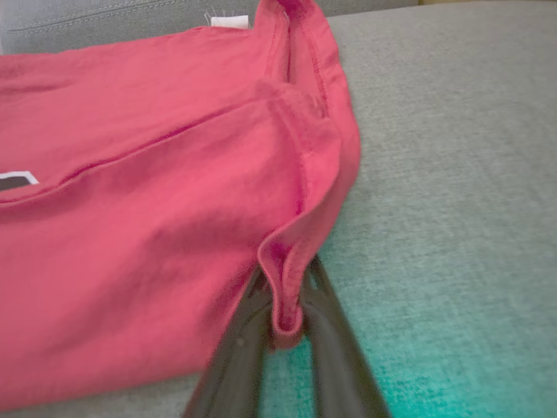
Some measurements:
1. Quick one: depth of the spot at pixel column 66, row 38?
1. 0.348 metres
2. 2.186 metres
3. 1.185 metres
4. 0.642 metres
1
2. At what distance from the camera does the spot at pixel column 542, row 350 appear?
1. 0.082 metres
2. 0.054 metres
1
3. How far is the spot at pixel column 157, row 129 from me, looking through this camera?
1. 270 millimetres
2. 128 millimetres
2
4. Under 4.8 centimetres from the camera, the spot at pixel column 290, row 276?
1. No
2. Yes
1
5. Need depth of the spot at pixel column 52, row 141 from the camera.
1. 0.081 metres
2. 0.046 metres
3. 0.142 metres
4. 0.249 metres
3
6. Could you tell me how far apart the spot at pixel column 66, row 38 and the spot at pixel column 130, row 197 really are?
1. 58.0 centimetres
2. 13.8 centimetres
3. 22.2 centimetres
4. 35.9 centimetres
4
